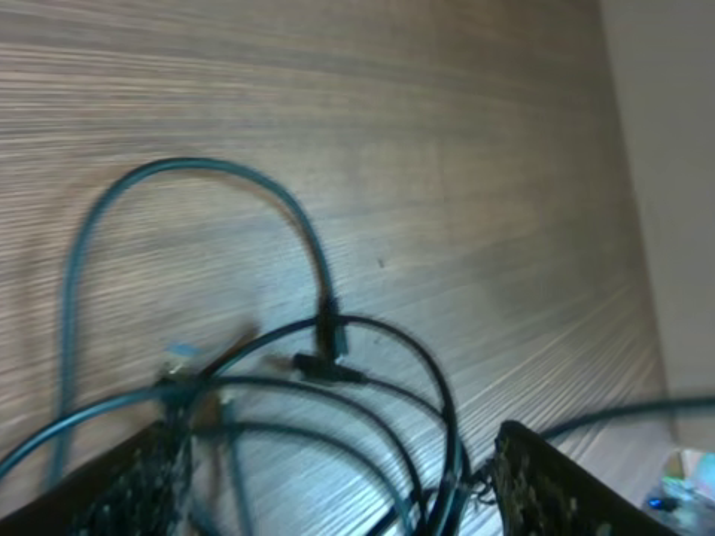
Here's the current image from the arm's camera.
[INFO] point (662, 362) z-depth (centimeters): 74.7
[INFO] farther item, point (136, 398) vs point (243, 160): point (243, 160)
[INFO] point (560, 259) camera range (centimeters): 54.2
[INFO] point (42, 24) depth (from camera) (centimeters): 21.6
